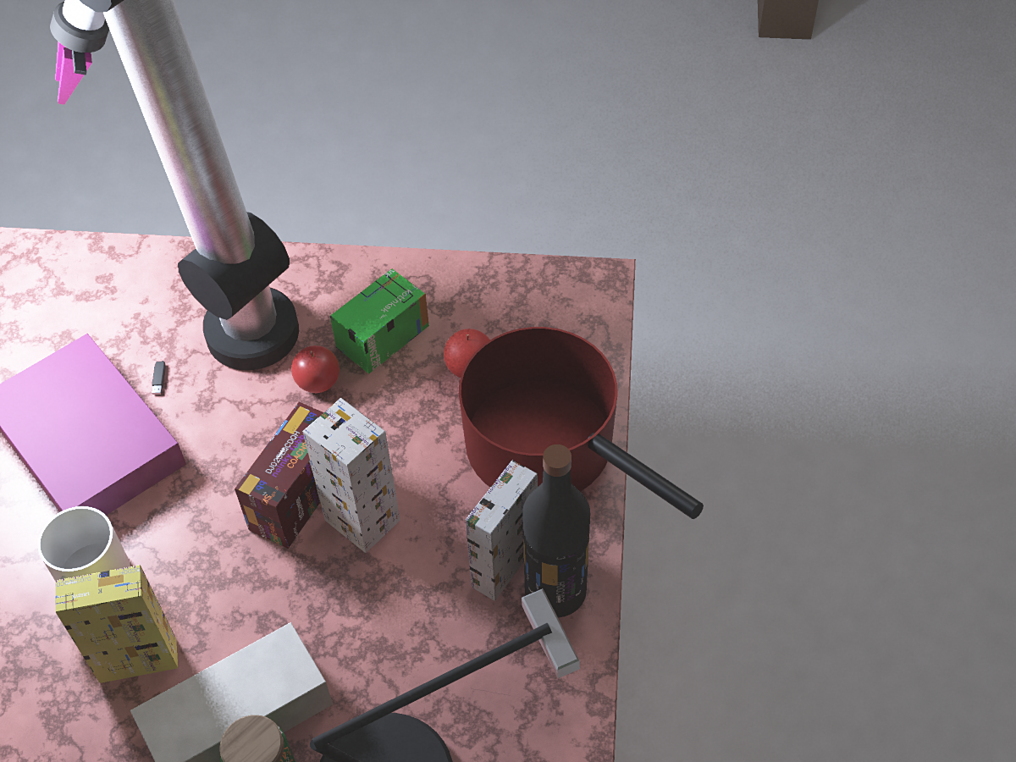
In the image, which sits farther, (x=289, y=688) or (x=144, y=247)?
(x=144, y=247)

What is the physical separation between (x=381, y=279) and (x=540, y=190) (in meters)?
1.192

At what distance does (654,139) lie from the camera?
314.1 cm

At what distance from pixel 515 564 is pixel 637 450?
974mm

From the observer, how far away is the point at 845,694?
235.2 centimetres

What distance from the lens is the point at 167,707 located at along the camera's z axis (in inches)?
61.69

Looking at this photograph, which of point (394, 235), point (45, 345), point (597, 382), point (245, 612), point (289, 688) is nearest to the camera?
point (289, 688)

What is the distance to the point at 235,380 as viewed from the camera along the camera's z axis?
1914 millimetres

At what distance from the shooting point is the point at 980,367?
2.747 meters

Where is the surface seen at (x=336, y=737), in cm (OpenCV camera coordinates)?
(-17.4, 36.2, 141.7)

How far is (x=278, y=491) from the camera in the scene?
1689mm

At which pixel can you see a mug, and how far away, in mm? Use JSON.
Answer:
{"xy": [80, 543], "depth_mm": 1753}

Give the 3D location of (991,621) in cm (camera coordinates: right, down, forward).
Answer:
(84.0, 41.8, 242.6)

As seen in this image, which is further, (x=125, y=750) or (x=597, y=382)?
(x=597, y=382)

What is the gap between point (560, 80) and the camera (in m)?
3.263

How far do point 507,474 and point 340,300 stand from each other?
19.53 inches

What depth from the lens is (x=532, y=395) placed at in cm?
188.3

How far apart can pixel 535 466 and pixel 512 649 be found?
0.331m
